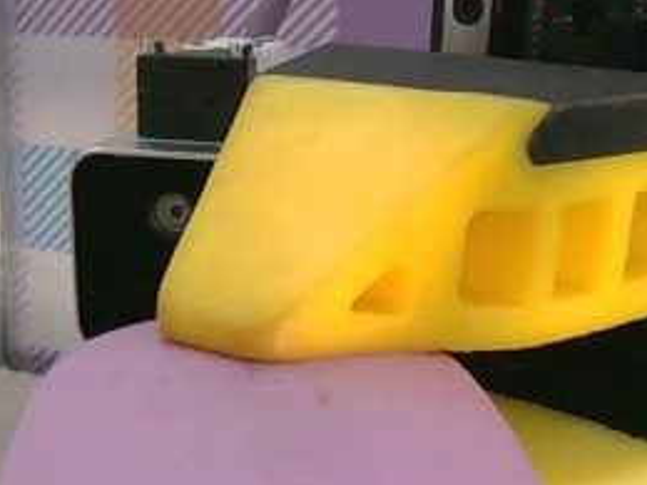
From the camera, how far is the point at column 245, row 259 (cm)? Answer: 9.1 cm
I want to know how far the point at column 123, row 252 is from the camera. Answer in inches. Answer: 7.3 in
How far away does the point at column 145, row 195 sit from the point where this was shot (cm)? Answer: 18.0 cm
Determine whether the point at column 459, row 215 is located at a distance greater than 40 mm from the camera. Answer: Yes
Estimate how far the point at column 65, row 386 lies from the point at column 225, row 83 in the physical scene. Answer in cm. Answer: 10.5 cm
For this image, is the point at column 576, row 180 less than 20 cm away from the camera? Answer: Yes
